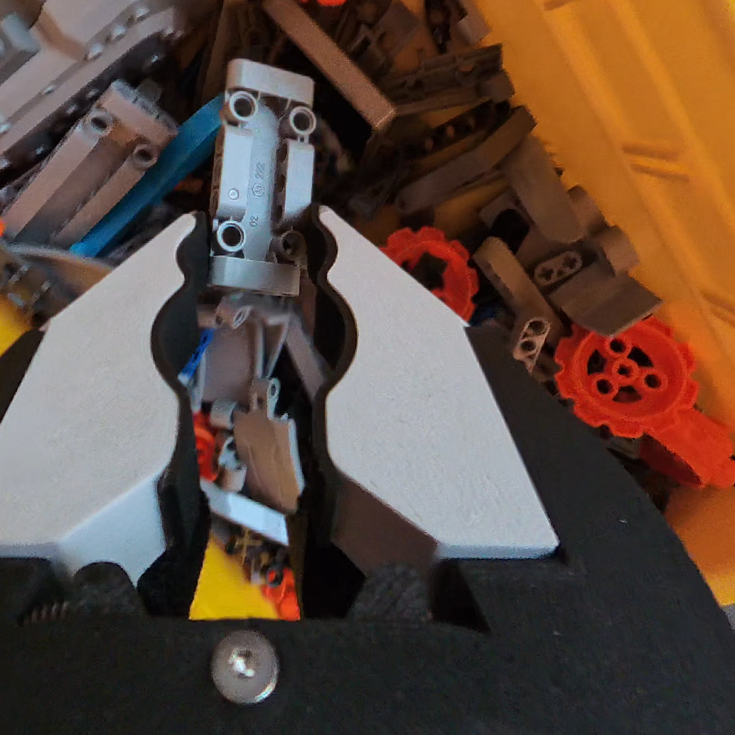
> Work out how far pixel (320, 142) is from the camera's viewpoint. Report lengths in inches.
Approximately 6.7in
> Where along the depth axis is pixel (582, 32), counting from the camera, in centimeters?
Approximately 13.2cm
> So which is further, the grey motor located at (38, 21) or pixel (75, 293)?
Pixel (75, 293)
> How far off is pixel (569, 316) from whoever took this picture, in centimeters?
Approximately 20.3cm
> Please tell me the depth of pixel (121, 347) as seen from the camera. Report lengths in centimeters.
Approximately 8.6cm
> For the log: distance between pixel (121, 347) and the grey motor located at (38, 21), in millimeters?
Approximately 99mm
